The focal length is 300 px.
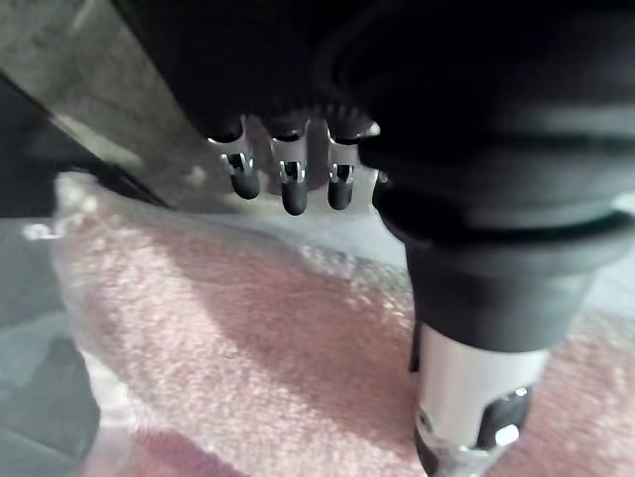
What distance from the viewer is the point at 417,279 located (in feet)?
0.279

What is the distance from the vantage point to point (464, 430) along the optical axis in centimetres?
9.8

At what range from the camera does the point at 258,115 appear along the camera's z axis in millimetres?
81

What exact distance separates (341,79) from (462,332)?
0.070 meters

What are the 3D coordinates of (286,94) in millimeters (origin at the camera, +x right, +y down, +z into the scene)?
(-10, -38, 73)

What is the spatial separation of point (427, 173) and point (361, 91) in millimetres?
23

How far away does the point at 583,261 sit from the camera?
63 millimetres

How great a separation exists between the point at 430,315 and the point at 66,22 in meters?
0.186

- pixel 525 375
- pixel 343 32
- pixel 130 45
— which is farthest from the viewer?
pixel 130 45

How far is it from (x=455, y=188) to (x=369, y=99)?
0.087 ft

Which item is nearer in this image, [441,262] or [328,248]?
[441,262]

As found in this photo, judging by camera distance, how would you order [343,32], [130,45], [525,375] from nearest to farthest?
[343,32], [525,375], [130,45]

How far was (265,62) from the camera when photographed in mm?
68

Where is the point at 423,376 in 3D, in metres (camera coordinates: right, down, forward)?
(0.033, 0.042, 0.101)

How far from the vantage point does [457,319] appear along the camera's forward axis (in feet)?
0.263

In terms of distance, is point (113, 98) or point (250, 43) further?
point (113, 98)

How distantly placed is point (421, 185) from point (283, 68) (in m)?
0.041

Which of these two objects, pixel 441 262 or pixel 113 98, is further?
pixel 113 98

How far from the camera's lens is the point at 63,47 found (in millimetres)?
133

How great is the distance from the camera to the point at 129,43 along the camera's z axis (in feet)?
0.423

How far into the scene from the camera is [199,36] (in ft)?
0.218

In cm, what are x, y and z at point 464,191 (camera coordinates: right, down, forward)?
(2.8, -1.2, 6.0)

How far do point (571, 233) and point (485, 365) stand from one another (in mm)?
41
